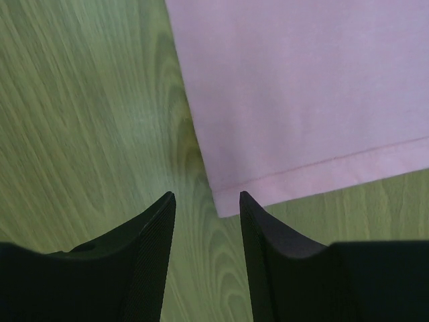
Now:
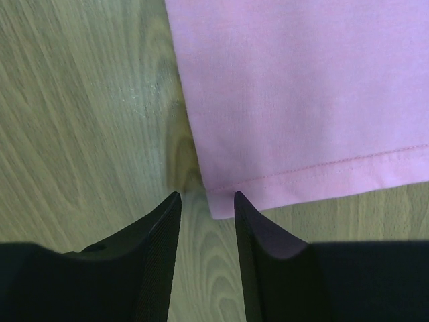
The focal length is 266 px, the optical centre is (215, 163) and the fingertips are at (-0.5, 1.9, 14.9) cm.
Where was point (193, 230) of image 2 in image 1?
[202, 229]
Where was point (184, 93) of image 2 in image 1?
[191, 112]
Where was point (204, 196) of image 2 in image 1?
[210, 197]
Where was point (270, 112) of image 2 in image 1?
[260, 124]
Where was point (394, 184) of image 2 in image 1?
[370, 179]
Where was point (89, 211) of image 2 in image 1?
[112, 217]
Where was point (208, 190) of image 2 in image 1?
[214, 192]
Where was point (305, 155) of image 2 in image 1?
[292, 158]
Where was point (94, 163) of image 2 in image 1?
[118, 173]
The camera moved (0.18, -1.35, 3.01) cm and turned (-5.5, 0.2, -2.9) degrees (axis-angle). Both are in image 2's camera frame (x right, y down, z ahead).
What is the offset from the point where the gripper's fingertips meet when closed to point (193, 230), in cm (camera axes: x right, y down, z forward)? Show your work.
Same point in image 1: (202, 229)
Lens distortion: small
With the camera's turn undone = (202, 229) rotated by (5.5, -0.2, 2.9) degrees = (199, 202)
Disparity in y = 202 - 230 = -28 px
Pixels from centre = 202 - 163 = 39 px
Depth = (focal length * move down - pixels from centre * move ahead) / disparity = (266 * (-1.35) - 39 * 3.01) / (-28) = (-359.1 - 117.39) / (-28) = -476.49 / (-28) = 17.0 cm
Right of the camera = (x - centre x) * depth / focal length = (193 - 215) * 17.0 / 266 = -1.4 cm
Down from the camera = (y - centre y) * depth / focal length = (230 - 163) * 17.0 / 266 = 4.3 cm
Offset = (right, down, depth) - fingertips = (-1.4, 4.3, 17.0) - (-0.5, 1.9, 14.9) = (-0.9, 2.4, 2.1) cm
Is that point where the fingertips would close? no
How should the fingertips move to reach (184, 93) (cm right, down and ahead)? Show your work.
Same point in image 1: (191, 112)
Lens distortion: small
With the camera's turn undone = (191, 112) rotated by (5.5, -0.2, 2.9) degrees = (193, 84)
Disparity in x = 193 - 184 = 9 px, too small to triangulate
Depth by eye ~ 13.3 cm
Right of the camera = (x - centre x) * depth / focal length = (184 - 215) * 13.3 / 266 = -1.6 cm
Down from the camera = (y - centre y) * depth / focal length = (93 - 163) * 13.3 / 266 = -3.5 cm
Offset = (right, down, depth) - fingertips = (-1.6, -3.5, 13.3) - (-0.5, 1.9, 14.9) = (-1.1, -5.4, -1.6) cm
Is that point where the fingertips would close? no
